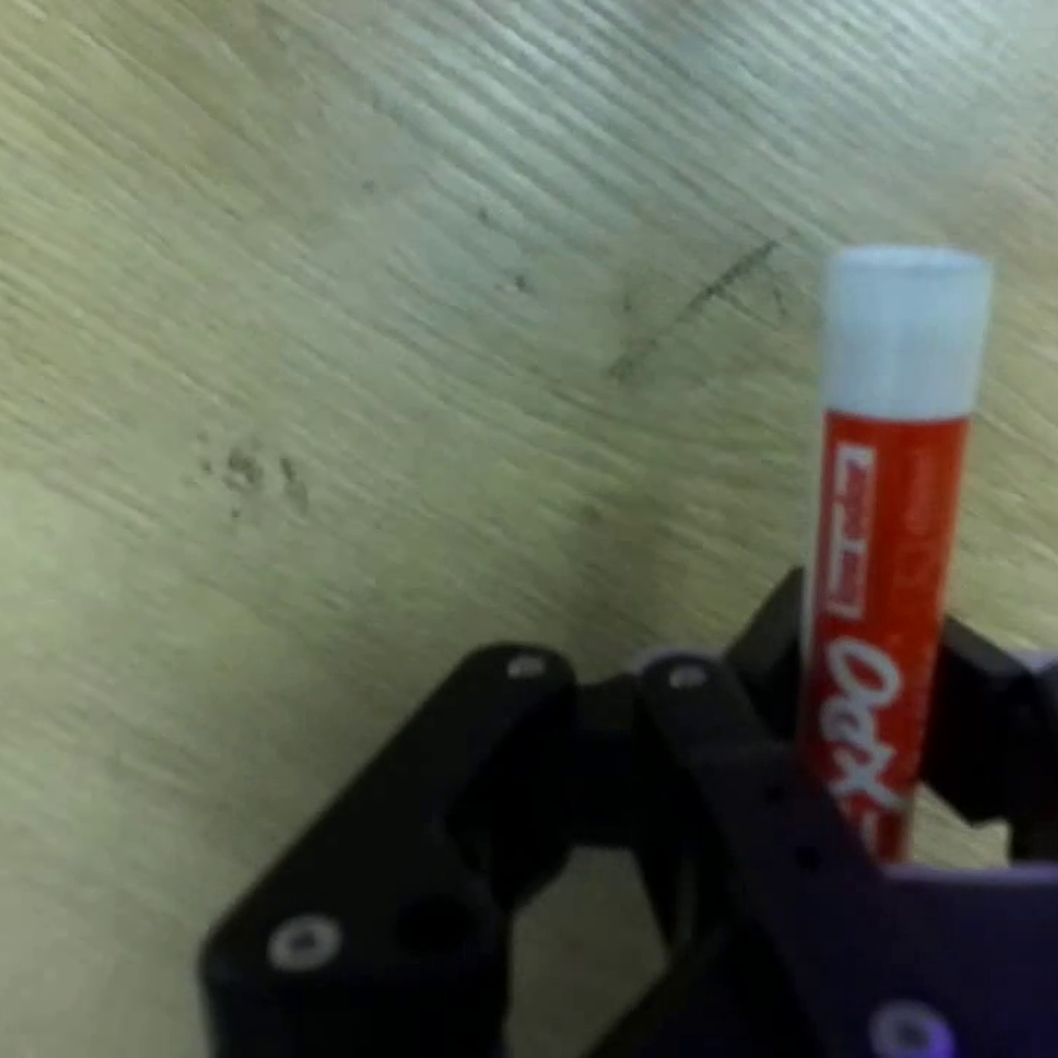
teleop here, will the marker near column 905, row 291 fit between the pads at 3.8 cm open? -> yep
